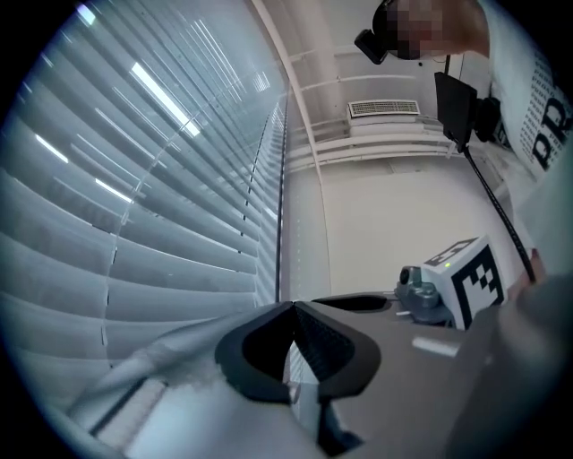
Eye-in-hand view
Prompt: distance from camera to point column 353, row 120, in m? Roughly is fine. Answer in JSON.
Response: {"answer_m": 1.3}

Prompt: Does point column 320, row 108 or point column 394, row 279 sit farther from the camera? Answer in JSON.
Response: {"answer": "point column 320, row 108"}

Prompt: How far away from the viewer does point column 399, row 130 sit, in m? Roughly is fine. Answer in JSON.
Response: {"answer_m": 1.3}

